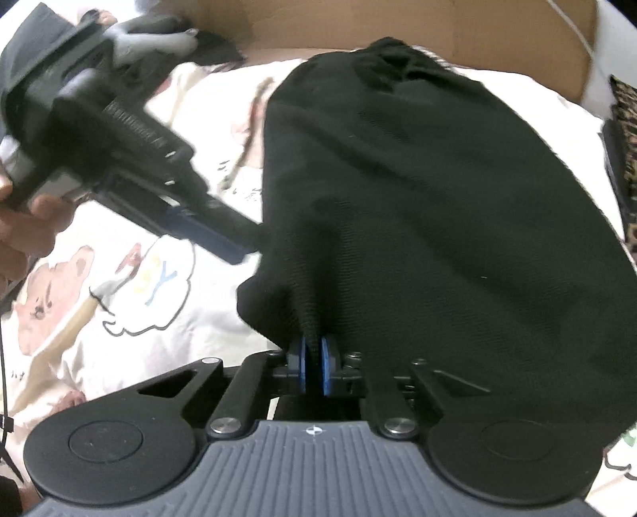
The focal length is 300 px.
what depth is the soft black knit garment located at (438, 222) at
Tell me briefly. Estimated at 20.6 cm.
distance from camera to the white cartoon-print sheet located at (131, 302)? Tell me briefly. 31.4 cm, roughly.
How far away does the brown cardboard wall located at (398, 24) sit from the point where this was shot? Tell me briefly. Roughly 38.6 cm from the viewpoint.
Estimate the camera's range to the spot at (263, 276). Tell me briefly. 16.9 cm or so.
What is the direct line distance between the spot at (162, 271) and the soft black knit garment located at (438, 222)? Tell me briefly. Approximately 29.7 cm.
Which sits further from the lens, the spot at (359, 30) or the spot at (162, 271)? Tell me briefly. Farther: the spot at (359, 30)
